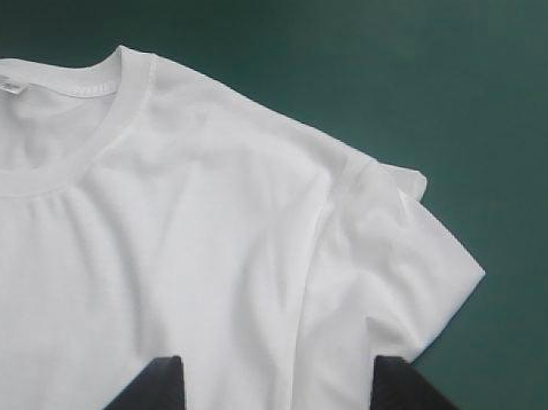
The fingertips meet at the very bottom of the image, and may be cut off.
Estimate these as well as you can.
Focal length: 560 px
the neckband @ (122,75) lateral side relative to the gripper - left
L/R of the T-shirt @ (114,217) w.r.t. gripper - left
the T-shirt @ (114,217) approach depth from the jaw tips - 24.1 cm
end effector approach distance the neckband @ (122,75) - 31.8 cm
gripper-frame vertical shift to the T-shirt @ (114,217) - 3.6 cm down
